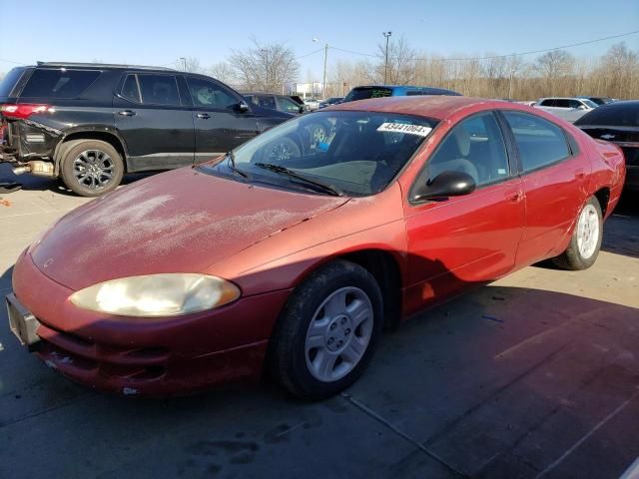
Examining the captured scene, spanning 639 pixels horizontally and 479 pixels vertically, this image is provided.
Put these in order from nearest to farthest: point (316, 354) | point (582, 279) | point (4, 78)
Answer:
point (316, 354), point (582, 279), point (4, 78)

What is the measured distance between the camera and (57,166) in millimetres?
6828

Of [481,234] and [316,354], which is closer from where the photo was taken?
[316,354]

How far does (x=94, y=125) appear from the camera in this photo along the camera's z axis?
691cm

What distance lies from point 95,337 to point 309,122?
2.26m

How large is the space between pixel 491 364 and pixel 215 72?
50944mm

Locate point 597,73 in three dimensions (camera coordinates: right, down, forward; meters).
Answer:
(26.03, -15.56, 48.25)

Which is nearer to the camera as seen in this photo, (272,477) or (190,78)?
(272,477)

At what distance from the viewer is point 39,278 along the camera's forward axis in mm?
2396

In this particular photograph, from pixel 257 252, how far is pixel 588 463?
168 centimetres

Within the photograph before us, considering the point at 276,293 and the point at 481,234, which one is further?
the point at 481,234

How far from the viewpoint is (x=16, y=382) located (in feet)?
8.66

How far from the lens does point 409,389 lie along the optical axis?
8.85 feet

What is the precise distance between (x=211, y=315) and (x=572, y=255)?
3.44 m

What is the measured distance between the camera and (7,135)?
22.2 ft

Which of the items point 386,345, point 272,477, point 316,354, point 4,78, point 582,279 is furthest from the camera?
point 4,78

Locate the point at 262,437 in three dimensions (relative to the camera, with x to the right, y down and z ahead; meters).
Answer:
(-0.26, 0.88, 2.30)

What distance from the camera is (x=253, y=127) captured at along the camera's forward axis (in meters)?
8.40

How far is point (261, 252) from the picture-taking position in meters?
2.26

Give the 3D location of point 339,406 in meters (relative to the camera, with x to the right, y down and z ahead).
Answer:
(0.10, 0.83, 2.55)

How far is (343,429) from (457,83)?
2297 inches

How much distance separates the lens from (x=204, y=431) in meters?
2.32

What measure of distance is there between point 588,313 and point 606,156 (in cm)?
162
